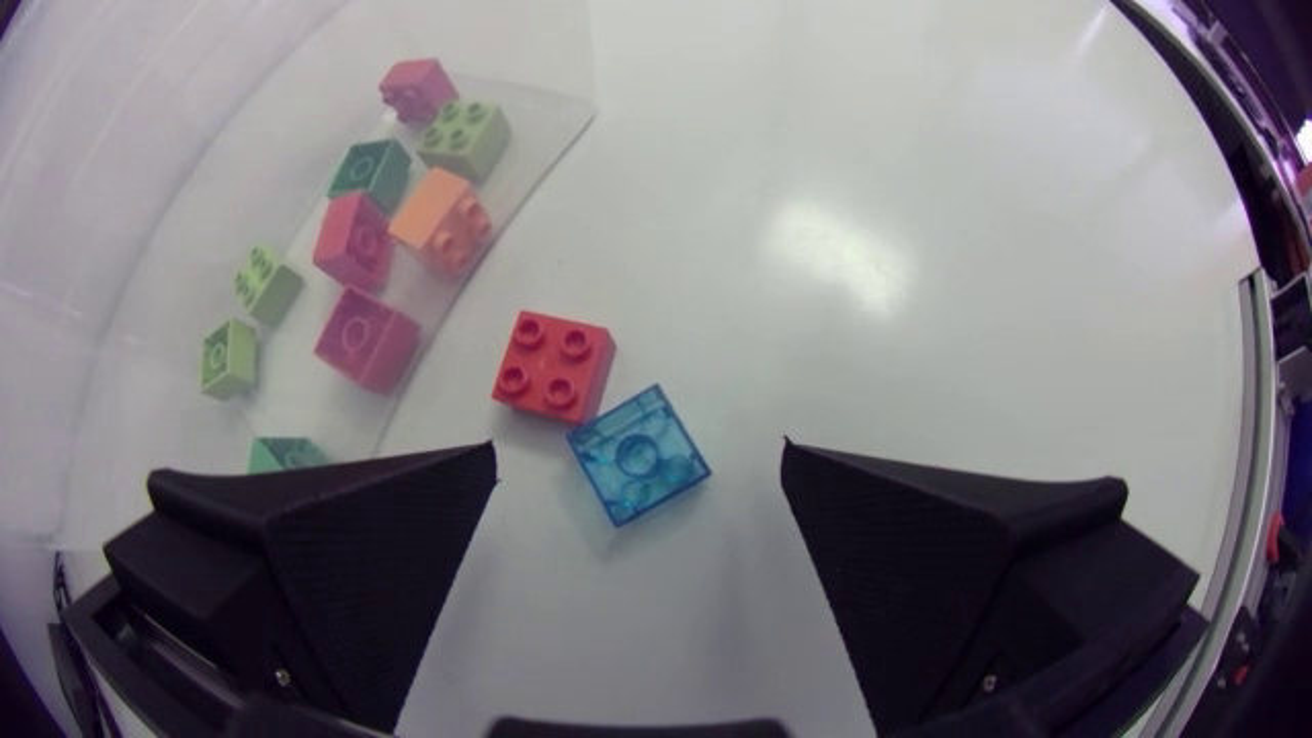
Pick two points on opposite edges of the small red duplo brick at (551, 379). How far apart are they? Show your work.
True size ≈ 3.1 cm
Opposite edges: (542, 415), (568, 320)
Size in pixels = sqrt((568 - 542)^2 + (415 - 320)^2) = 98 px
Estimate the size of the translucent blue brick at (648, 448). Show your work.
True size ≈ 3.1 cm
Opposite edges: (591, 480), (683, 430)
Size in pixels = sqrt((683 - 591)^2 + (480 - 430)^2) = 105 px
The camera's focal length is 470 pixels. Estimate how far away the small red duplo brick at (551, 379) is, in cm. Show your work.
Distance from the camera = focal length * true size / size in pixels = 470 * 3.1 / 98 = 14.9 cm
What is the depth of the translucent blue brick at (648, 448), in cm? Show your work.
Distance from the camera = focal length * true size / size in pixels = 470 * 3.1 / 105 = 13.9 cm
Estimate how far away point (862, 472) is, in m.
0.070
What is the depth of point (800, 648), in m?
0.122
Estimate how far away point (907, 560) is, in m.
0.054
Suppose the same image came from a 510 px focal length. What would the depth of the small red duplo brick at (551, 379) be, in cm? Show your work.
Distance from the camera = focal length * true size / size in pixels = 510 * 3.1 / 98 = 16.1 cm
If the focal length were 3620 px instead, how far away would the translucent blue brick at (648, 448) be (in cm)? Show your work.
Distance from the camera = focal length * true size / size in pixels = 3620 * 3.1 / 105 = 106.9 cm
